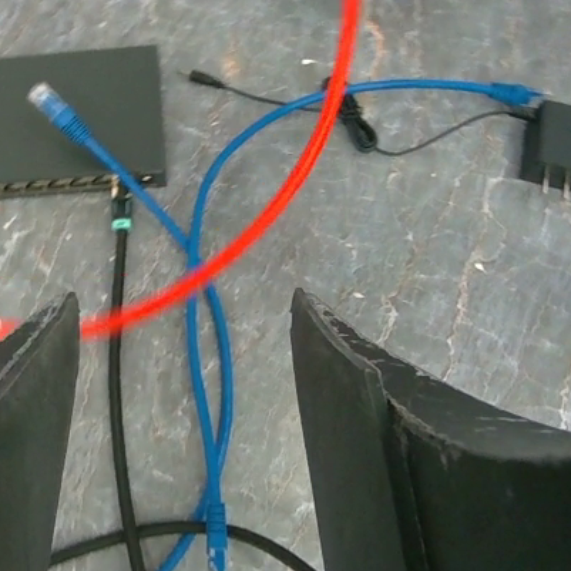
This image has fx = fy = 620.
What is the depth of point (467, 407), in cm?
8.2
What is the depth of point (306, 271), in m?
0.39
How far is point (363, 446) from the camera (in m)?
0.09
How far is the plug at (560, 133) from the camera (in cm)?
40.6
